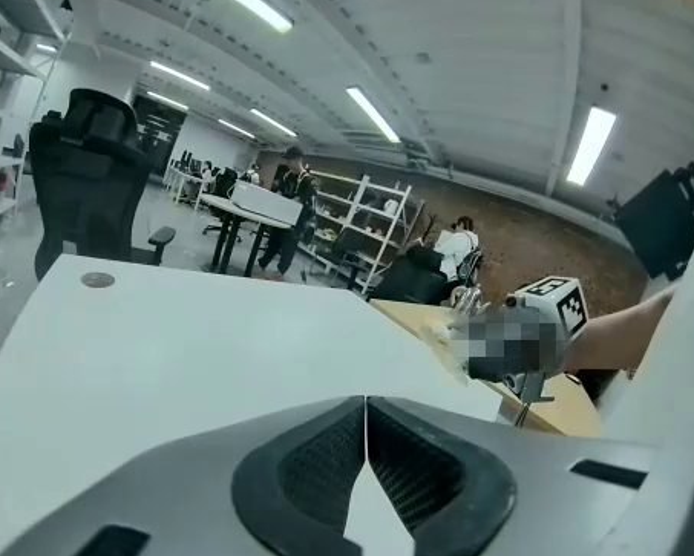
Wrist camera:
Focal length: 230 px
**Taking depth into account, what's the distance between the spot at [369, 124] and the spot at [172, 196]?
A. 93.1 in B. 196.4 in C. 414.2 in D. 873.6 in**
B.

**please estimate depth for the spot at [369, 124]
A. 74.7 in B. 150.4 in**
B.

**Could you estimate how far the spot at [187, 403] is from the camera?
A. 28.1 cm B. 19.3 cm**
B.

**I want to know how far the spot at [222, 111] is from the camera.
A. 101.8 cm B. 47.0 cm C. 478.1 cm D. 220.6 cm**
C.

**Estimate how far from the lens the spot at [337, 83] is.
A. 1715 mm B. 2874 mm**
B.

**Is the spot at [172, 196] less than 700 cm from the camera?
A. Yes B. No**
A.

